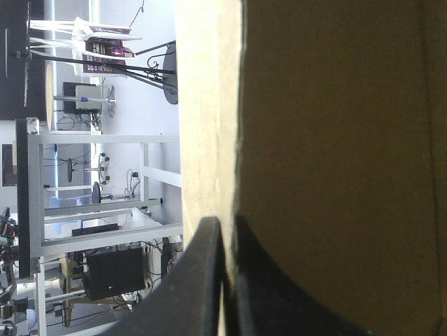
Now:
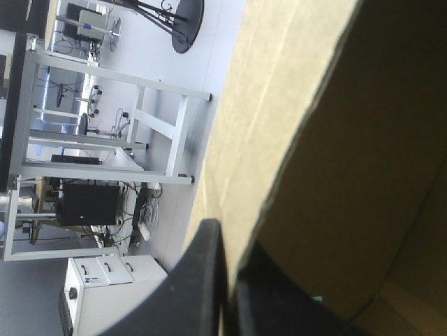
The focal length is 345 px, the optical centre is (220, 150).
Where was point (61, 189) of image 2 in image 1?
[85, 263]
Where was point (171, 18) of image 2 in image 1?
[159, 74]
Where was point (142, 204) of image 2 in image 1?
[167, 261]
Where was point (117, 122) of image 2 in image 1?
[129, 184]
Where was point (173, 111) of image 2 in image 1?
[178, 160]
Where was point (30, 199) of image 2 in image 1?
[57, 280]
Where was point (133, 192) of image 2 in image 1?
[156, 250]
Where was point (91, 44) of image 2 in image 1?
[91, 115]
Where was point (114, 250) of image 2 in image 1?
hidden
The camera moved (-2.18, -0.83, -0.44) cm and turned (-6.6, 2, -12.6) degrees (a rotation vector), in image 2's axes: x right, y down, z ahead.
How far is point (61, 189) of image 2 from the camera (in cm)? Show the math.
Match in image 1: (85, 263)
Lens distortion: small
With the camera's turn undone = (85, 263) rotated by (6.6, -2, 12.6) degrees = (58, 189)
Shift in x = 58 - 61 = -3 px, too small to triangulate
Estimated depth ≈ 308.7 cm
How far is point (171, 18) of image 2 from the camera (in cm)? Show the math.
Match in image 1: (159, 74)
Lens distortion: small
With the camera's turn undone = (159, 74) rotated by (6.6, -2, 12.6) degrees = (168, 17)
Shift in x = 168 - 171 = -3 px, too small to triangulate
Estimated depth ≈ 291.8 cm
